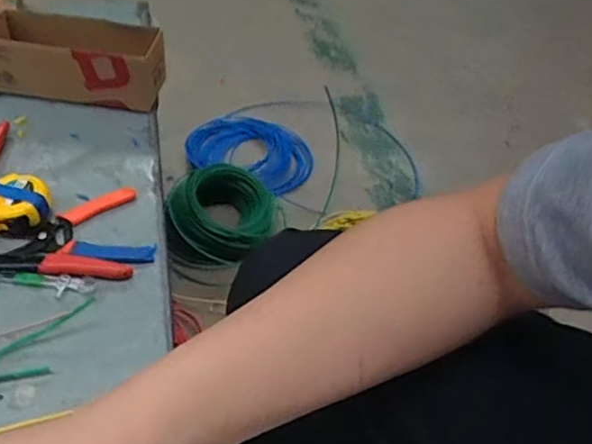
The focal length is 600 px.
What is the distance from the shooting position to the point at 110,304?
57.3 centimetres

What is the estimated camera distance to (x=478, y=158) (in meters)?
1.62

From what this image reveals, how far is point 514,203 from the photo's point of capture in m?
0.38

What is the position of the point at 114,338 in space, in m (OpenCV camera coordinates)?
(-0.169, 0.108, 0.553)

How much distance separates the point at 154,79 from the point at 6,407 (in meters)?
0.45

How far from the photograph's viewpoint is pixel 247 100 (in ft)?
6.71

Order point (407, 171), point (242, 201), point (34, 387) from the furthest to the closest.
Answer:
point (407, 171) → point (242, 201) → point (34, 387)

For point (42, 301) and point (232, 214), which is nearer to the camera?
point (42, 301)

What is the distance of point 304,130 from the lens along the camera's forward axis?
61.25 inches

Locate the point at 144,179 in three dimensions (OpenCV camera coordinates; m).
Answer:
(-0.180, -0.050, 0.699)

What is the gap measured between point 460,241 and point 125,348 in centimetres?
32.3

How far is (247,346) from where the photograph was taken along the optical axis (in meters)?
0.31

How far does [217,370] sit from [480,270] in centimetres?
18.1

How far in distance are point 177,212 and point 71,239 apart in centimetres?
54.7

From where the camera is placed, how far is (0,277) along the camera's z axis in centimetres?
58.4

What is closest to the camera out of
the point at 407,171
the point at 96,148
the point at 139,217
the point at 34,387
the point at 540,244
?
the point at 540,244

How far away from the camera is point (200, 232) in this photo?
1.17 meters

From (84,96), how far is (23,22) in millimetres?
129

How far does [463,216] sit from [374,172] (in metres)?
1.08

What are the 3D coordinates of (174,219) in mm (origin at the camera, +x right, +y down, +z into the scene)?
(-239, -5, 1160)

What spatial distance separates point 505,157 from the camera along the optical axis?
1647 millimetres

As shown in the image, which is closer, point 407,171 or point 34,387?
point 34,387

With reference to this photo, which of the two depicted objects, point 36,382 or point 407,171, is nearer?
point 36,382
